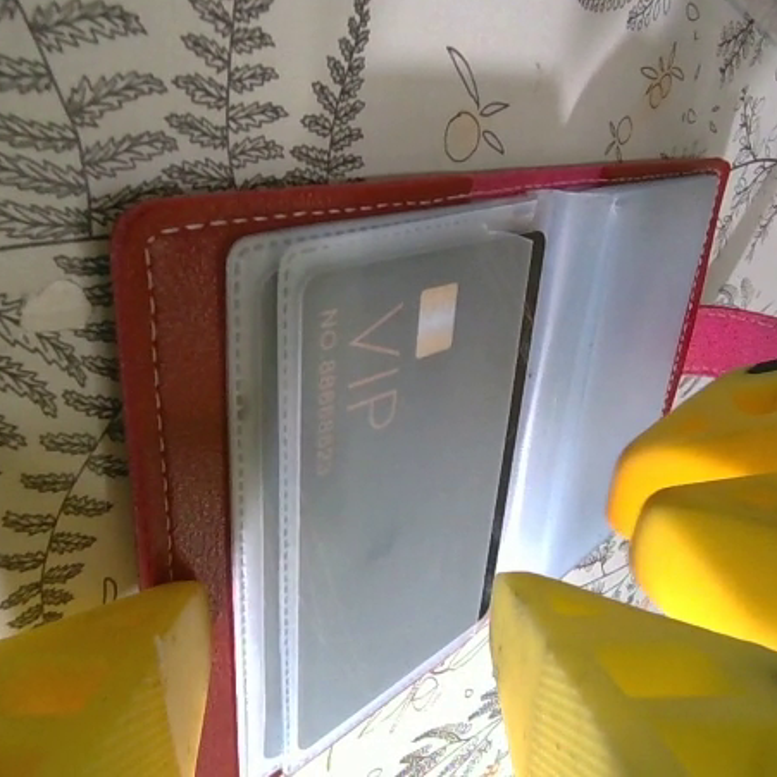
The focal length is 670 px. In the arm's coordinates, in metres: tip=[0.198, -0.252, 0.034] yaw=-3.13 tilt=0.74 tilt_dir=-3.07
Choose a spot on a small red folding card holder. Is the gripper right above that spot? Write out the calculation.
Small red folding card holder: at (164, 467)
Where the gripper would land: (301, 572)
Error right in the image ≈ -0.019 m
Error up in the image ≈ 0.025 m
Image right, in the arm's axes = (cos(yaw), sin(yaw)) = (cos(-3.13), sin(-3.13)) = (-1.000, -0.012)
Image up, in the arm's axes = (-sin(yaw), cos(yaw)) = (0.012, -1.000)
Move = error right × image right + error up × image up = -0.019 × (-1.000, -0.012) + 0.025 × (0.012, -1.000) = (0.019, -0.025) m
New position = tip + move = (0.198, -0.252) + (0.019, -0.025) = (0.217, -0.277) m
Length of the move = √(0.019² + (-0.025)²) = 0.031 m
Lined up (within 0.02 m)? 0.031 ≥ 0.02, so no
